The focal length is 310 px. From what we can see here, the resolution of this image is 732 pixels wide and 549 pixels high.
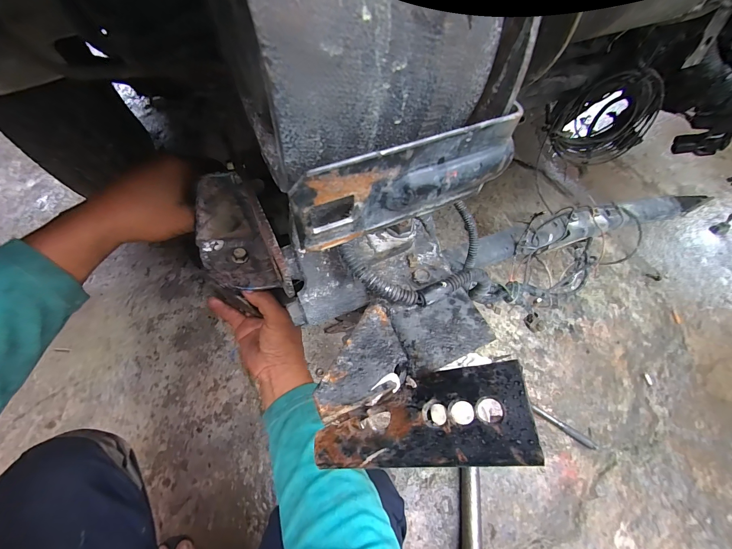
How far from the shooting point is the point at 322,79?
0.091 m

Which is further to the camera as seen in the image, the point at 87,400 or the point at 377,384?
the point at 87,400

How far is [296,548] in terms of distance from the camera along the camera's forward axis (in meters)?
0.284

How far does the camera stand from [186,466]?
0.619m

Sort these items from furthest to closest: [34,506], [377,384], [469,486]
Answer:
[469,486] > [34,506] > [377,384]

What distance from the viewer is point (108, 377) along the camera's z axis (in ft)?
2.261

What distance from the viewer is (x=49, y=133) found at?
612 millimetres

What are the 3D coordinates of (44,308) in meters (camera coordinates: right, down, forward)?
(-0.256, 0.027, 0.250)

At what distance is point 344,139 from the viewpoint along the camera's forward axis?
0.110 metres

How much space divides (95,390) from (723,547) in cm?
131.3

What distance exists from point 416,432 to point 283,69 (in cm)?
18.5

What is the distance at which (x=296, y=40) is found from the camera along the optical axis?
0.269ft

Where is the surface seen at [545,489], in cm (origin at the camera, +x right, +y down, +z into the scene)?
(33.9, 40.7, 59.3)

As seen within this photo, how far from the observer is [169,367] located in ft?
2.323

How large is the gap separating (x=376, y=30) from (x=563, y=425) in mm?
783

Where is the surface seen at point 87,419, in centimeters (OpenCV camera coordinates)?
(-58.0, 30.2, 65.4)

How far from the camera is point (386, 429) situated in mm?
190

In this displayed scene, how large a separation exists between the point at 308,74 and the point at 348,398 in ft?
0.568

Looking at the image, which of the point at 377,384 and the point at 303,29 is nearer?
the point at 303,29

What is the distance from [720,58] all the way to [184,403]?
1.067 m

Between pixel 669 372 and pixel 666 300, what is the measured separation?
0.187 metres

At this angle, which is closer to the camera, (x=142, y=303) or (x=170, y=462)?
(x=170, y=462)

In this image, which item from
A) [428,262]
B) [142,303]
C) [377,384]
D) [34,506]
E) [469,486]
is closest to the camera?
[377,384]
